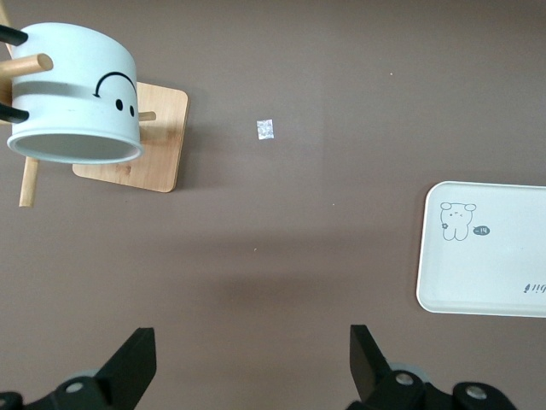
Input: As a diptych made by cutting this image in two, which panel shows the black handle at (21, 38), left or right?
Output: Left.
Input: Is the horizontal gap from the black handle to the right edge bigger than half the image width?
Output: Yes.
